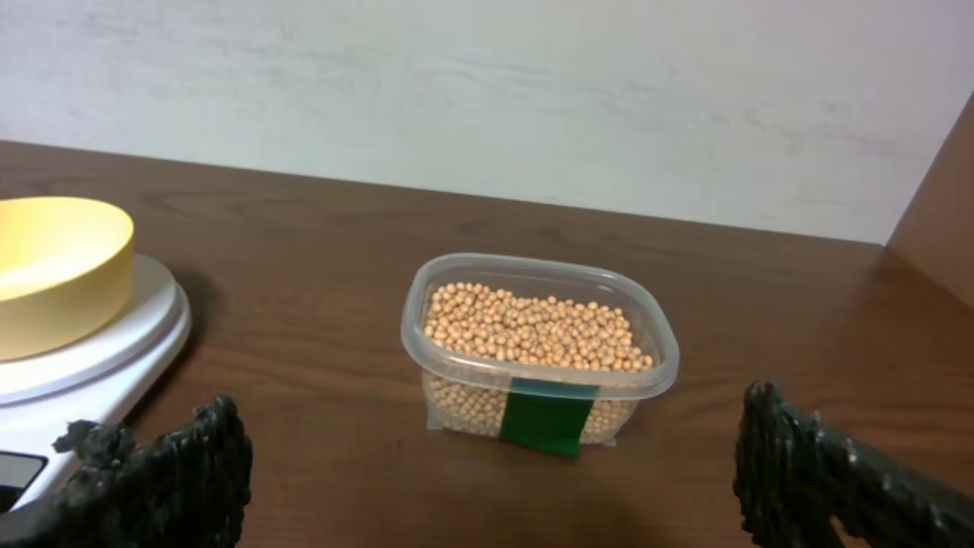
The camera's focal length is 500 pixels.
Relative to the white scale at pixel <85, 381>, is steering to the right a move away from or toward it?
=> Away from
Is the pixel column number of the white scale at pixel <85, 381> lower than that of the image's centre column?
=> Yes
